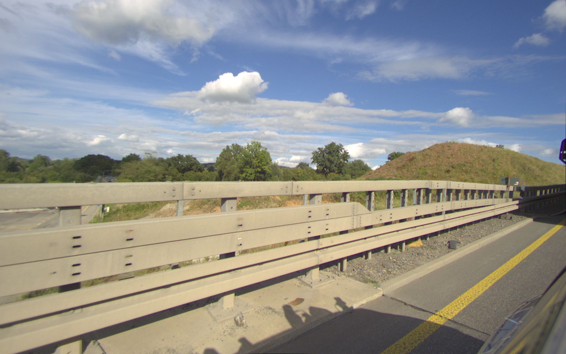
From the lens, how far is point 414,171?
73318 mm

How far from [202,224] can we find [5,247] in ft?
74.1

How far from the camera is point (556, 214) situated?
11.9m

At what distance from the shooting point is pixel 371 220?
22.1 meters

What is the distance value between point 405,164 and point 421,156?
468 centimetres

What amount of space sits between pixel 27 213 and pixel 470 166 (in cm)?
9631

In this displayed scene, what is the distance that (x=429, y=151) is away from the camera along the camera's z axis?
7764cm

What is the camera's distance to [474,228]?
26.1 feet

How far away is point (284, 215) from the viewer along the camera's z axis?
43632 millimetres

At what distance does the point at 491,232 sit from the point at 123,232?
147 feet

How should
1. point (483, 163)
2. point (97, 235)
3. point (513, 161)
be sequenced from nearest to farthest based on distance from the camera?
point (97, 235) < point (483, 163) < point (513, 161)

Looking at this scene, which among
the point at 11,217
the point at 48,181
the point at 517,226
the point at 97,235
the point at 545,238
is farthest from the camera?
the point at 11,217

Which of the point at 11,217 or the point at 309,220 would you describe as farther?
the point at 11,217

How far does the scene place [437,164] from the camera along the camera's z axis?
71.4 m

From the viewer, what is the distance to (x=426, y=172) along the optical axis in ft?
231

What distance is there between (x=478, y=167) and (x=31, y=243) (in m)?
83.2

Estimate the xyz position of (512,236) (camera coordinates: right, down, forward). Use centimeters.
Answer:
(592, 153, 743)

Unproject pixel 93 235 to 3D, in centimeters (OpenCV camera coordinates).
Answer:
(-2387, 769, 3753)

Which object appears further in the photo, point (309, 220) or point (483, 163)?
point (483, 163)

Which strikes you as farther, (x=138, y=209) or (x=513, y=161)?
(x=513, y=161)

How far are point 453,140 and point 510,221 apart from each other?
262 ft

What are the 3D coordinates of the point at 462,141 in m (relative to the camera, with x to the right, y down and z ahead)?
(49.86, -8.37, 79.36)

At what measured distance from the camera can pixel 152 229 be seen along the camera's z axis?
1682 inches
